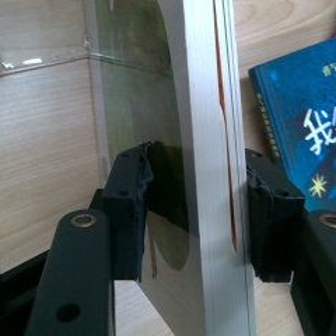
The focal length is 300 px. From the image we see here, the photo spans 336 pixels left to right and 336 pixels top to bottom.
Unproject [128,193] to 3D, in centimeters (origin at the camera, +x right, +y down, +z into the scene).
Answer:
(-1.0, 0.7, 7.9)

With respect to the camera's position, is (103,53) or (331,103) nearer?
(103,53)

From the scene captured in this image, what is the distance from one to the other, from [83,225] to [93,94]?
13.6cm

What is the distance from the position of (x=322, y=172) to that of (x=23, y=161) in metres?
0.21

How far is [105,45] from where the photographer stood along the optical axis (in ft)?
0.56

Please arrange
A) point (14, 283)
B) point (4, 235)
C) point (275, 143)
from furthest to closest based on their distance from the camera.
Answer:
1. point (275, 143)
2. point (4, 235)
3. point (14, 283)

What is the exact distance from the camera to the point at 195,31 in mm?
80

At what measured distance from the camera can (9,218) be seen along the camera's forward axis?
17.0cm

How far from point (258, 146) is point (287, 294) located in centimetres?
13.0

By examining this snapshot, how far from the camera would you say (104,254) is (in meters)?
0.06

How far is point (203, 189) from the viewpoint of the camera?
0.08m

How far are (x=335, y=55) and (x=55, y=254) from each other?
0.26m

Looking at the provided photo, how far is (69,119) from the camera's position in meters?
0.18

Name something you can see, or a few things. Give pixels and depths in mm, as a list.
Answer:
- upright book (203, 126): 82 mm

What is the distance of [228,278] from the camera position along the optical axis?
0.285ft

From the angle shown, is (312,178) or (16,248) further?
(312,178)

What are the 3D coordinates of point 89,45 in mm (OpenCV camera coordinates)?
(-49, -76, 187)

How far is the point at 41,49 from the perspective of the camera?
17.6 centimetres
